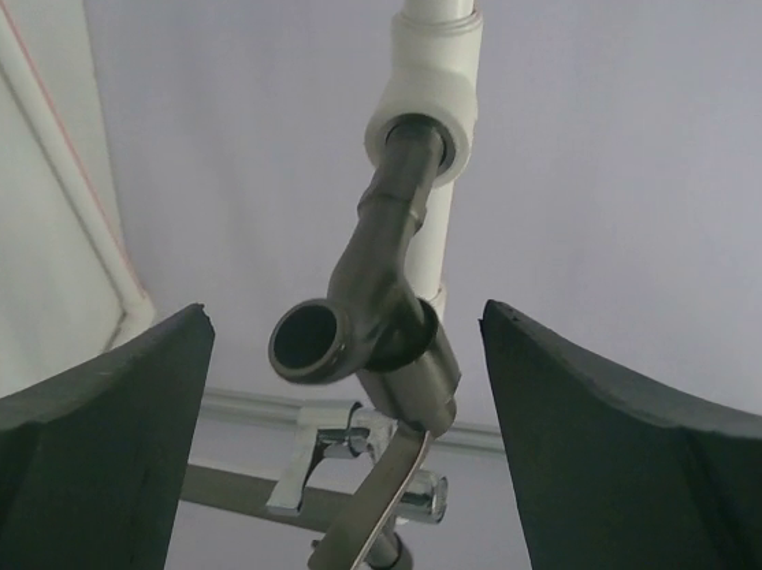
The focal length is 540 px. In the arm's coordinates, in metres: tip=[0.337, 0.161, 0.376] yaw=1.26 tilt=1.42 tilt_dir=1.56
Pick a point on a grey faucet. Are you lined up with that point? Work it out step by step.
Grey faucet: at (378, 272)
Spot straight below the gripper: (345, 314)
Gap right in the picture ≈ -0.001 m
Gap up in the picture ≈ 0.016 m
Picture right, in the arm's axes = (cos(yaw), sin(yaw)) = (cos(1.26), sin(1.26)) = (0.306, 0.952)
Picture up, in the arm's axes = (-sin(yaw), cos(yaw)) = (-0.952, 0.306)
Move = gap right × picture right + gap up × picture up = -0.001 × (0.306, 0.952) + 0.016 × (-0.952, 0.306) = (-0.016, 0.004) m
New position = tip + move = (0.337, 0.161) + (-0.016, 0.004) = (0.321, 0.165) m
Distance to move = √((-0.016)² + 0.004²) = 0.016 m
Lined up (within 0.02 m)? 0.016 < 0.02, so yes
